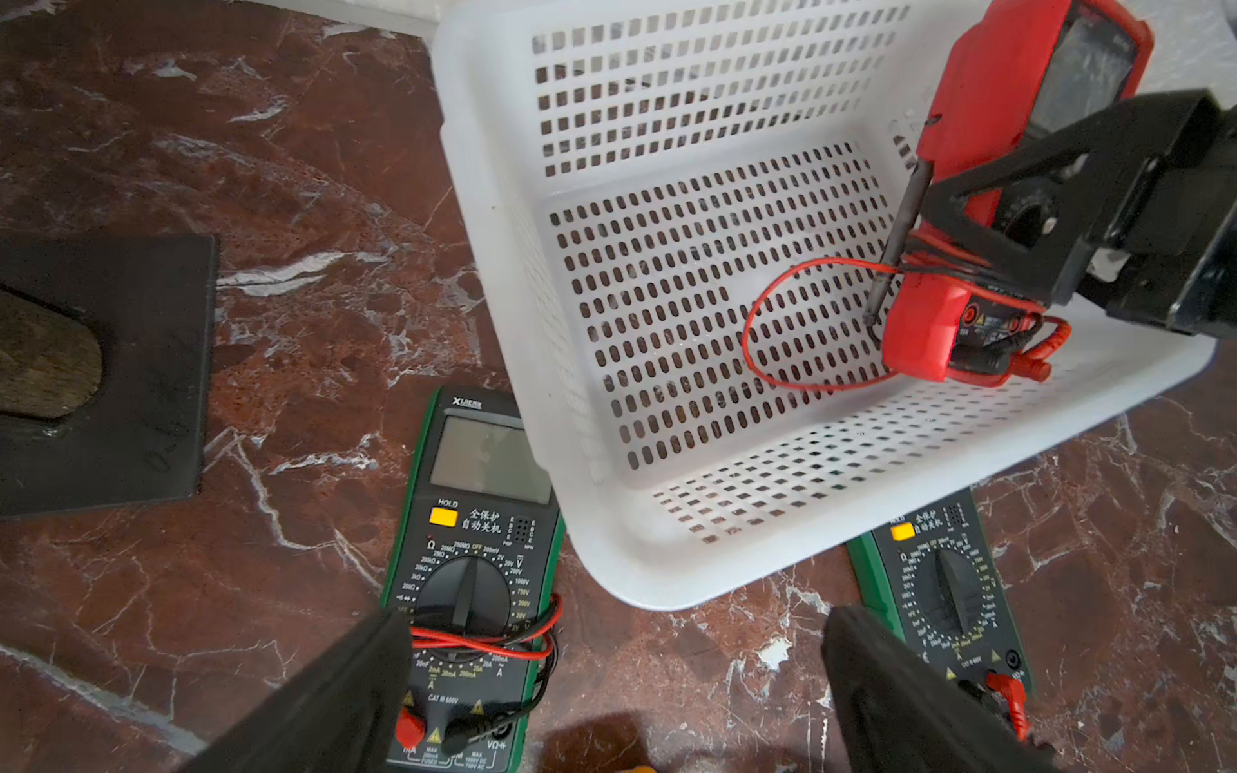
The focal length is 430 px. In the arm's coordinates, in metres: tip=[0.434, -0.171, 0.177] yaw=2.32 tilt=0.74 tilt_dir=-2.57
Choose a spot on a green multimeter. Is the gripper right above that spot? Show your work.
Green multimeter: at (479, 540)
Going straight down, the gripper lands at: (587, 582)
Error right in the image ≈ -0.048 m
Error up in the image ≈ 0.010 m
Image right, in the arm's axes = (cos(yaw), sin(yaw)) = (cos(2.32), sin(2.32)) = (-0.681, 0.732)
Image up, in the arm's axes = (-sin(yaw), cos(yaw)) = (-0.732, -0.681)
Move = error right * image right + error up * image up = -0.048 * (-0.681, 0.732) + 0.010 * (-0.732, -0.681) = (0.025, -0.042) m
New position = tip + move = (0.434, -0.171) + (0.025, -0.042) = (0.459, -0.213) m
Length of the move = sqrt(0.025^2 + (-0.042)^2) = 0.049 m
Lined up (within 0.02 m)? 0.049 >= 0.02, so no
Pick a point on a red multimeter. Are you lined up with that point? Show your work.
Red multimeter: at (1050, 60)
Going straight down, the gripper lands at: (587, 582)
Error right in the image ≈ 0.196 m
Error up in the image ≈ 0.204 m
Image right, in the arm's axes = (cos(yaw), sin(yaw)) = (cos(2.32), sin(2.32)) = (-0.681, 0.732)
Image up, in the arm's axes = (-sin(yaw), cos(yaw)) = (-0.732, -0.681)
Move = error right * image right + error up * image up = 0.196 * (-0.681, 0.732) + 0.204 * (-0.732, -0.681) = (-0.283, 0.005) m
New position = tip + move = (0.434, -0.171) + (-0.283, 0.005) = (0.151, -0.166) m
Length of the move = sqrt((-0.283)^2 + 0.005^2) = 0.283 m
Lined up (within 0.02 m)? 0.283 >= 0.02, so no
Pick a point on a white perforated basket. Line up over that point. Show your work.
White perforated basket: at (680, 146)
Going straight down, the gripper lands at: (587, 582)
Error right in the image ≈ 0.069 m
Error up in the image ≈ 0.253 m
Image right, in the arm's axes = (cos(yaw), sin(yaw)) = (cos(2.32), sin(2.32)) = (-0.681, 0.732)
Image up, in the arm's axes = (-sin(yaw), cos(yaw)) = (-0.732, -0.681)
Move = error right * image right + error up * image up = 0.069 * (-0.681, 0.732) + 0.253 * (-0.732, -0.681) = (-0.232, -0.122) m
New position = tip + move = (0.434, -0.171) + (-0.232, -0.122) = (0.202, -0.293) m
Length of the move = sqrt((-0.232)^2 + (-0.122)^2) = 0.262 m
Lined up before the move (within 0.02 m)? 0.262 >= 0.02, so no
